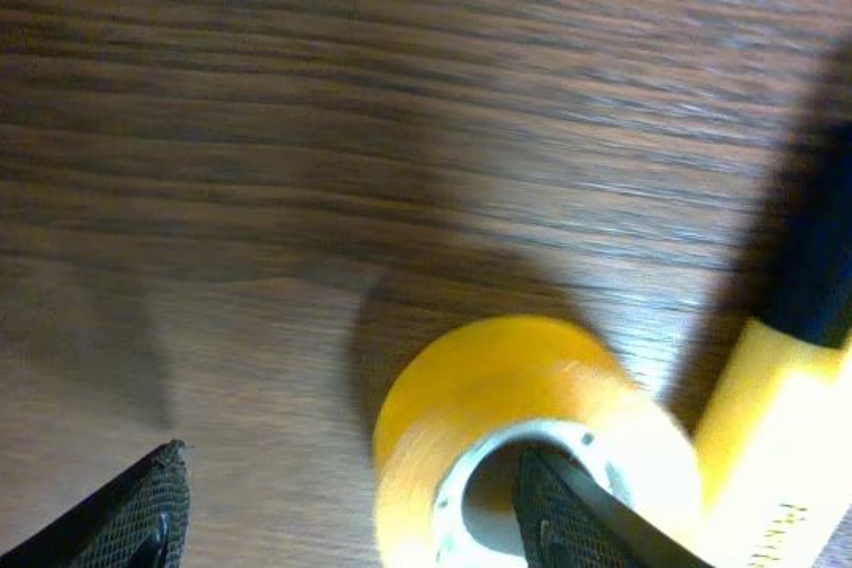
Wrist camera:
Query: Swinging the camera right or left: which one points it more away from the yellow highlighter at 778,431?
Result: left
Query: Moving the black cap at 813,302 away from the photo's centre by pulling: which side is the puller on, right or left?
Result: right
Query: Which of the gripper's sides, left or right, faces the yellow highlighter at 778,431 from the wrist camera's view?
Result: right
